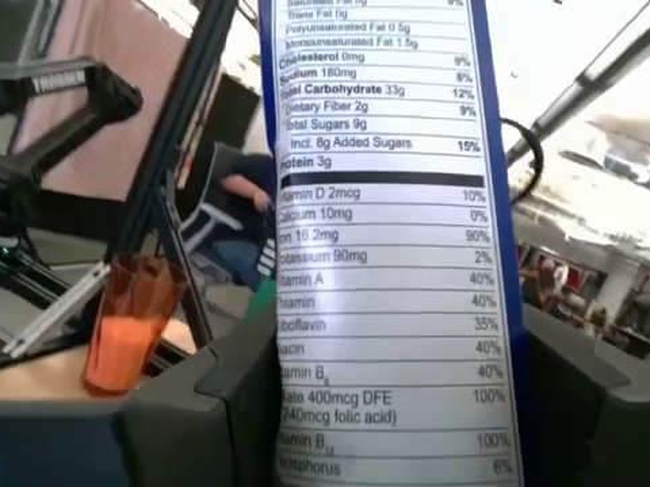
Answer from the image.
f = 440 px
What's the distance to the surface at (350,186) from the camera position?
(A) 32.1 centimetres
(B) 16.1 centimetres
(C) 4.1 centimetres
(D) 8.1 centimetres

(D) 8.1 centimetres

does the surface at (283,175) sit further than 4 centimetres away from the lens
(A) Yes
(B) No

(A) Yes

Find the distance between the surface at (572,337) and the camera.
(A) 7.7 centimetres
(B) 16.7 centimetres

(A) 7.7 centimetres

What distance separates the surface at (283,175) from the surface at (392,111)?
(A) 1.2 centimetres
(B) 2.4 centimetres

(B) 2.4 centimetres

